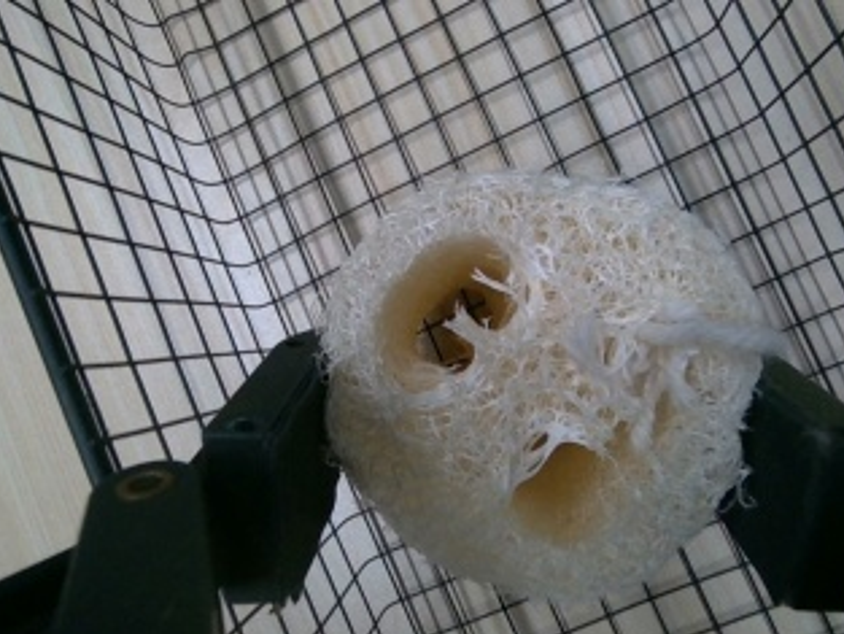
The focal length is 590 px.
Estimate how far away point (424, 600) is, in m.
0.166
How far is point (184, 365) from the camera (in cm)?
17.6
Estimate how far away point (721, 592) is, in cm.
15.5
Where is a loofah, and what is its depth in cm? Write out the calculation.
Position in the image: (540, 376)
Edge pixels: (328, 309), (740, 447)
Size in the image = √((740 - 328)² + (447 - 309)²) = 434 px
True size ≈ 6.1 cm
Distance = focal length × true size / size in the image = 590 × 6.1 / 434 = 8.3 cm
